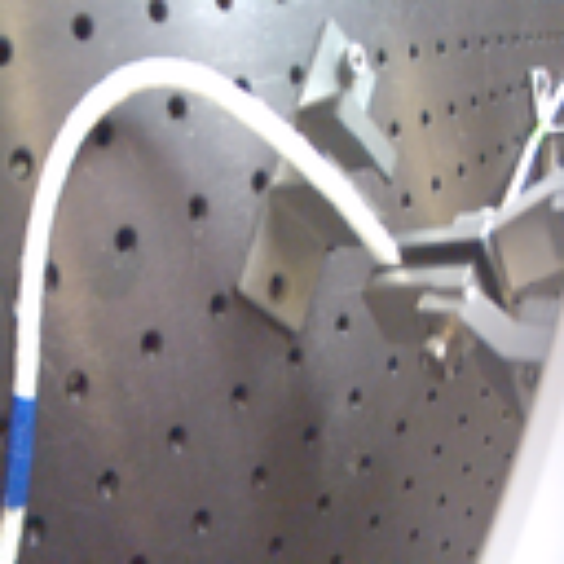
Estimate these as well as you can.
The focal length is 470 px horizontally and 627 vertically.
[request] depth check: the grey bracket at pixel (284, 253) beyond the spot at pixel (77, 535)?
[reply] yes
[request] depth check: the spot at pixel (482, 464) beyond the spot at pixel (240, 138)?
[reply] yes
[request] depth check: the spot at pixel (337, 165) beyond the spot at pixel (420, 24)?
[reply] no
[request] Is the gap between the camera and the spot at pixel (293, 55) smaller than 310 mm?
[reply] yes
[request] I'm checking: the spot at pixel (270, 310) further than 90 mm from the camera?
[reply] yes
